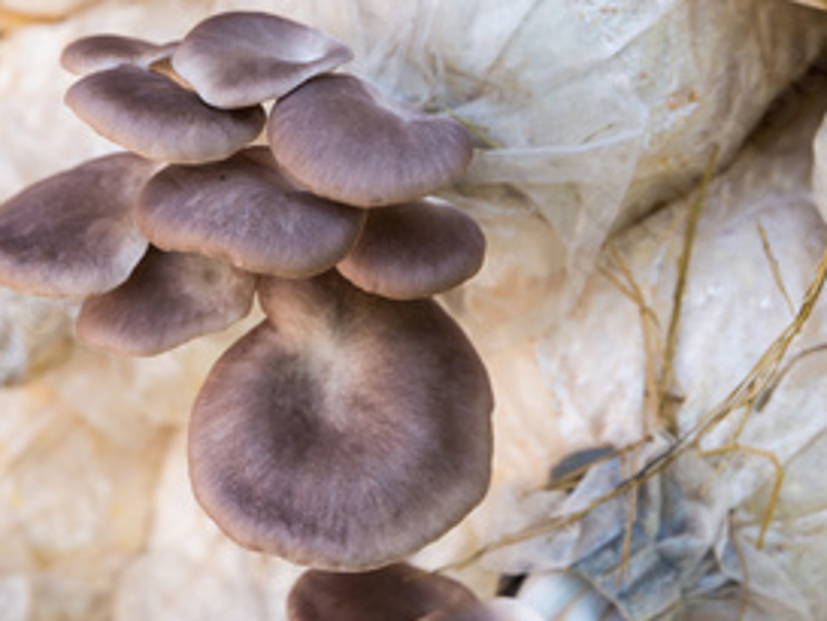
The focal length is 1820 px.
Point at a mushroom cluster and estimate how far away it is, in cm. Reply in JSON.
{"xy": [292, 243], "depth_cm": 43.2}
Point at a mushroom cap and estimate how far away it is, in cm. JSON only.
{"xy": [340, 428], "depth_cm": 46.0}
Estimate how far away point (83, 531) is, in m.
0.725
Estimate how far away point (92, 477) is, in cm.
72.2
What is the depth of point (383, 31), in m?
0.517
